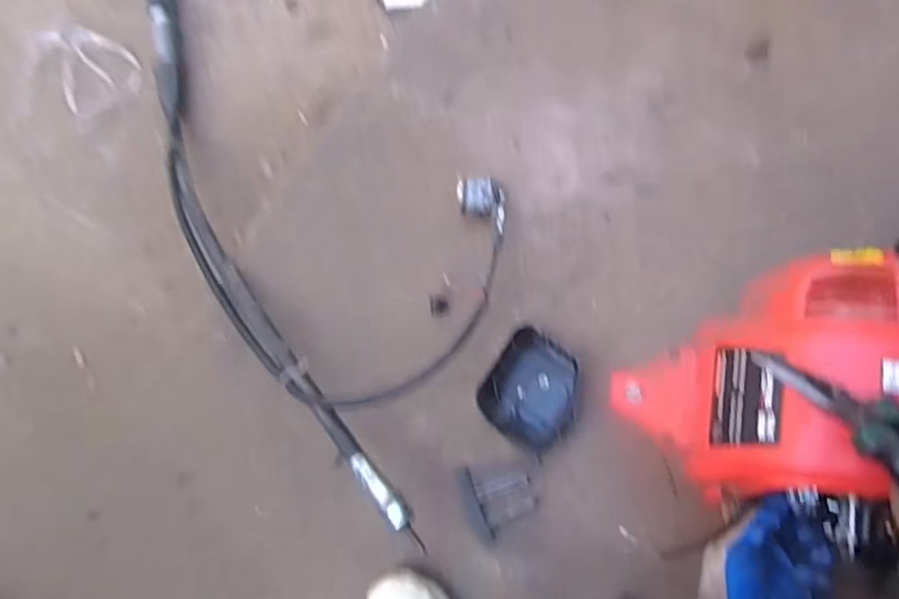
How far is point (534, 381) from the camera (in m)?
0.69
